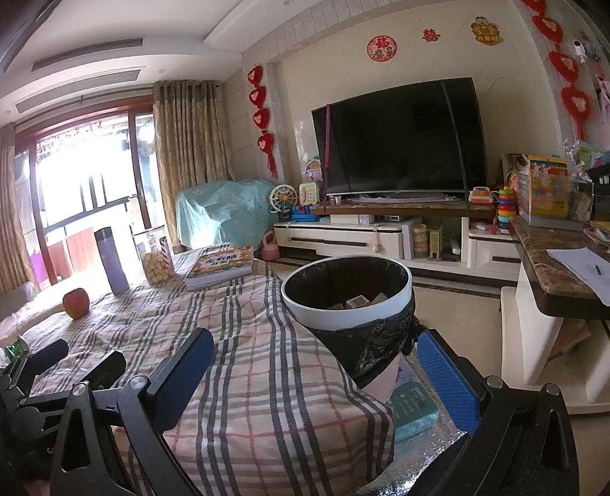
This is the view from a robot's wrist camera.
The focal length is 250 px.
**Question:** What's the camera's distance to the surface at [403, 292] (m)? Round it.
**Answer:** 0.30

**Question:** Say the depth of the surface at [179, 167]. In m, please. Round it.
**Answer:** 2.41

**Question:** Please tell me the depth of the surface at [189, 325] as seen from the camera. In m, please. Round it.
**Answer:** 0.36

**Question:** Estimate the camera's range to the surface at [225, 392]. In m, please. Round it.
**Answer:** 0.21

